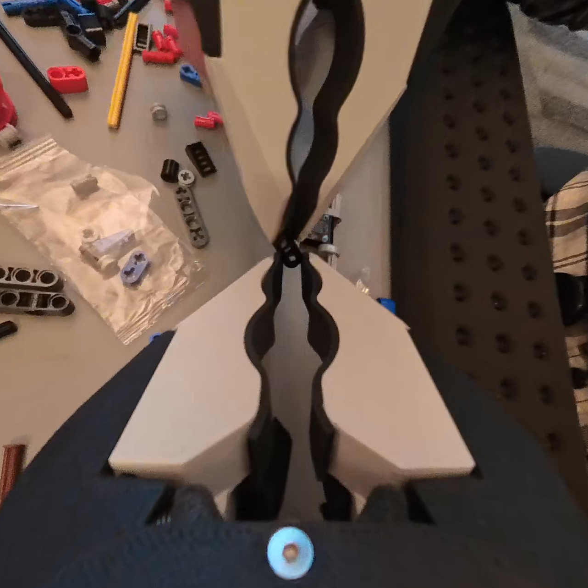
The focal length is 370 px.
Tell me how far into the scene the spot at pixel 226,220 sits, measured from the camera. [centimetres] Approximately 17.8 centimetres.
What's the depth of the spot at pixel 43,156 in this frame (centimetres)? Approximately 15.5 centimetres.
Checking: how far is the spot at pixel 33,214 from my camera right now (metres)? Approximately 0.148 metres.
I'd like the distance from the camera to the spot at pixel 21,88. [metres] Approximately 0.167 metres.
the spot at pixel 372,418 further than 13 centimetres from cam No.
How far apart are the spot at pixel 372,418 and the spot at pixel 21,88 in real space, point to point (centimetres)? Approximately 20.5 centimetres.
